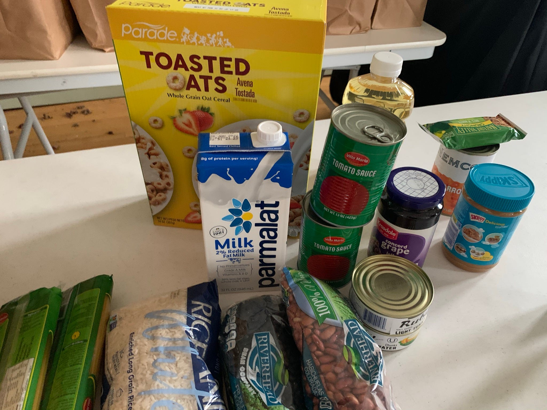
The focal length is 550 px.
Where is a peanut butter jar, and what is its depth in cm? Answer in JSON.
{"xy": [486, 216], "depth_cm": 63.3}
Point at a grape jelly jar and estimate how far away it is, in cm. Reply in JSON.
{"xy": [407, 215], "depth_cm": 61.0}
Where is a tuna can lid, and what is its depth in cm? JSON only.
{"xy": [392, 286], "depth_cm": 59.4}
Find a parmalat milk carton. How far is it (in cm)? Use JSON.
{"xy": [244, 206], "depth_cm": 59.4}
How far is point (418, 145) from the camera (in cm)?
90.6
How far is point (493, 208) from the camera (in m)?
0.625
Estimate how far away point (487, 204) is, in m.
0.626
